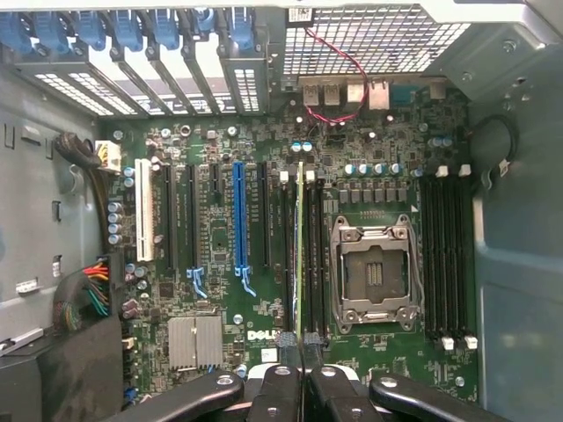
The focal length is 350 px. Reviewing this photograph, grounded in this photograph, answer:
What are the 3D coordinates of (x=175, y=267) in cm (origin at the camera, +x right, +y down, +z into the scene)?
(-9.0, 4.5, 29.7)

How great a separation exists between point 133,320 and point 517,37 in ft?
1.112

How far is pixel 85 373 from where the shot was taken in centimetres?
22.4

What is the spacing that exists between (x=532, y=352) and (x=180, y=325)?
0.882 feet

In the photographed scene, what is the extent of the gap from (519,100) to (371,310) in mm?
197

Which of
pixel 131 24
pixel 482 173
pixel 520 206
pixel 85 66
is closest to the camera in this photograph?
pixel 131 24

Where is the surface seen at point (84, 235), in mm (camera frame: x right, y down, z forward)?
(-158, 16, 277)

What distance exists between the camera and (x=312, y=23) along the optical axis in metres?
0.178

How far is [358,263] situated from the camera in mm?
303

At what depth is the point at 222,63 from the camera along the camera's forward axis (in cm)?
20.3

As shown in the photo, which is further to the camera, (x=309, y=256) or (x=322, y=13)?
(x=309, y=256)

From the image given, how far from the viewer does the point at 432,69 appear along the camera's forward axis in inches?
10.58

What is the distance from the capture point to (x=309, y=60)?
247mm

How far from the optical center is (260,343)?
0.302 meters

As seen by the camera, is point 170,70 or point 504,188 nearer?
point 170,70

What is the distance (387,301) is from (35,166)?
285 millimetres

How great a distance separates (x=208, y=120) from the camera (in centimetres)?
30.5

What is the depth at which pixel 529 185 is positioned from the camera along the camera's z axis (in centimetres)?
24.4

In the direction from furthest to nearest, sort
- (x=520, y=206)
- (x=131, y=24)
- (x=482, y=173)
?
(x=482, y=173), (x=520, y=206), (x=131, y=24)

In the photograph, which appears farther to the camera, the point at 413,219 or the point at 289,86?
the point at 413,219

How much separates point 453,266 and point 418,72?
168mm

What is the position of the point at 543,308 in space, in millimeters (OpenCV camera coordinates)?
(179, 63, 233)

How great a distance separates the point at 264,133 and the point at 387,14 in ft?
0.466
